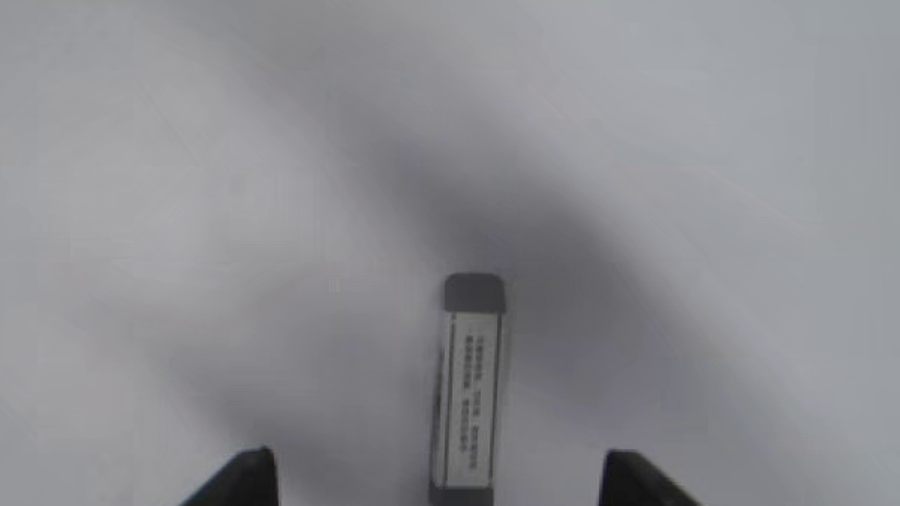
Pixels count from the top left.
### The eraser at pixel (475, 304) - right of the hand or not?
Yep

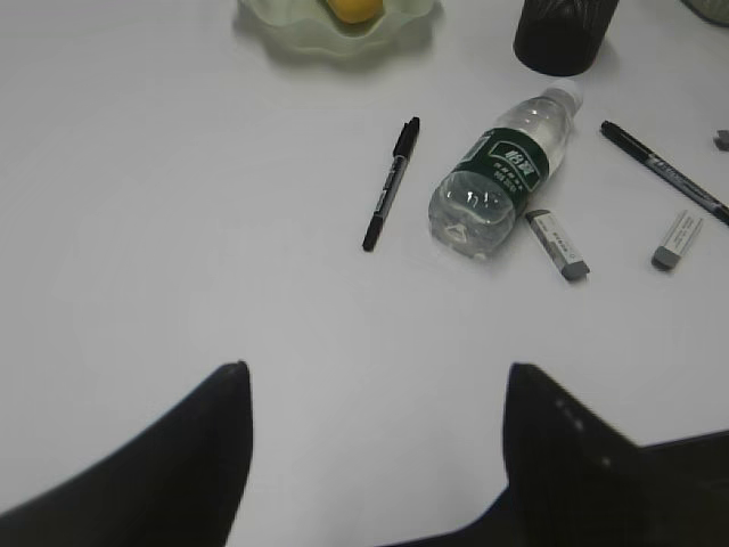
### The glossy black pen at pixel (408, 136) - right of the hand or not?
Yep

